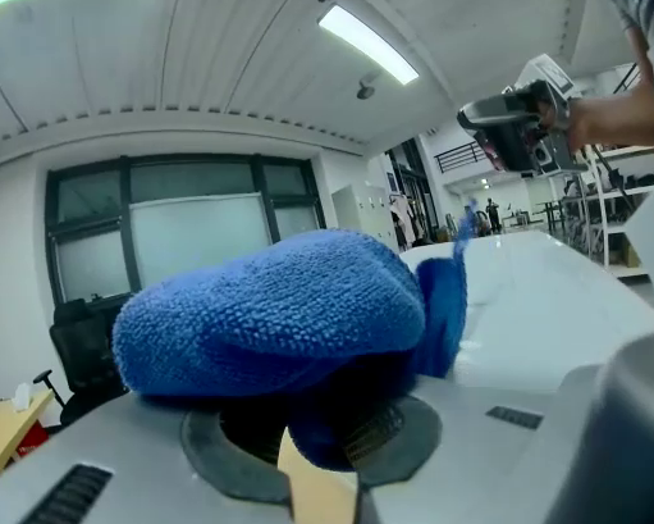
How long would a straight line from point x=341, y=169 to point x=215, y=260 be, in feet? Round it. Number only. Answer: 8
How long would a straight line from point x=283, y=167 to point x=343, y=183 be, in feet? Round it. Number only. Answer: 3
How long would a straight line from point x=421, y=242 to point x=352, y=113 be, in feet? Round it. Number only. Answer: 10
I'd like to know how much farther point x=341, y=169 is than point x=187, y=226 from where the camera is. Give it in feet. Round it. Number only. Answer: 4
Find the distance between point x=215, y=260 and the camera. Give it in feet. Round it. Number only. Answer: 7
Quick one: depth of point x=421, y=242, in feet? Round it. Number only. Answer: 14
